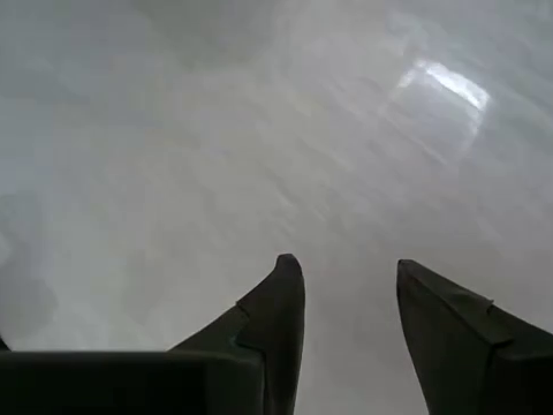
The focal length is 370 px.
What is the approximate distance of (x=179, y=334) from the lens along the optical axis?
18.3cm

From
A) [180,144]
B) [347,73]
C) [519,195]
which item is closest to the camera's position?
[519,195]

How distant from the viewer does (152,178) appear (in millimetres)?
191

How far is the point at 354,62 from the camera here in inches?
5.92

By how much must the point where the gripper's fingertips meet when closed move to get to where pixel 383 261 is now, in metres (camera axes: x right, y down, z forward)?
(0.020, 0.003, 0.037)

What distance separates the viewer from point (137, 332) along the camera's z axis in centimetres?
19.3

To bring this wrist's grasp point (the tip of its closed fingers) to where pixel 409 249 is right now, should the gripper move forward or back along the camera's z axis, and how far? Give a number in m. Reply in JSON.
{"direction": "forward", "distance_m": 0.033}

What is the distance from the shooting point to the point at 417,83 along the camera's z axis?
14.0 centimetres

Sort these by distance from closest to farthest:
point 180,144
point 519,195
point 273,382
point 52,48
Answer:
1. point 273,382
2. point 519,195
3. point 180,144
4. point 52,48

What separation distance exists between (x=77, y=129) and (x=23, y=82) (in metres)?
0.052

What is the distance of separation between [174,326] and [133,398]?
15.7 centimetres

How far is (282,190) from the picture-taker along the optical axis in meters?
0.162

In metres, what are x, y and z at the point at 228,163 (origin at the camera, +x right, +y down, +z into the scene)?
(-0.021, -0.020, 0.173)

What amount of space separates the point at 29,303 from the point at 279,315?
0.211 metres

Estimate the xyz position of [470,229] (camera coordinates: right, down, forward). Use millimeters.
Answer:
(73, 8, 131)

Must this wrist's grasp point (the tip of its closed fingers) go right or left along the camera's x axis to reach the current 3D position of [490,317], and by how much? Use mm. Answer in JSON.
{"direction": "right", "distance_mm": 17}

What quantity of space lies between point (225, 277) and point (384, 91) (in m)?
0.107

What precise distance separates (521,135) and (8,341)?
0.931 feet

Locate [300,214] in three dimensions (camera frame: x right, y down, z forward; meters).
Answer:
(0.010, 0.003, 0.159)

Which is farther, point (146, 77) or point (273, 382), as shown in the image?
point (146, 77)

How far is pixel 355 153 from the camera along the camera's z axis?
150 mm

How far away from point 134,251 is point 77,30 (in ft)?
0.412

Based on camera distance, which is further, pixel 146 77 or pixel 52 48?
pixel 52 48

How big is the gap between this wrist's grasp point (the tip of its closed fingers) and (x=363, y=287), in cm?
4.4

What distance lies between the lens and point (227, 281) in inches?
6.80

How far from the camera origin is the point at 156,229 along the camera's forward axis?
18.9 cm
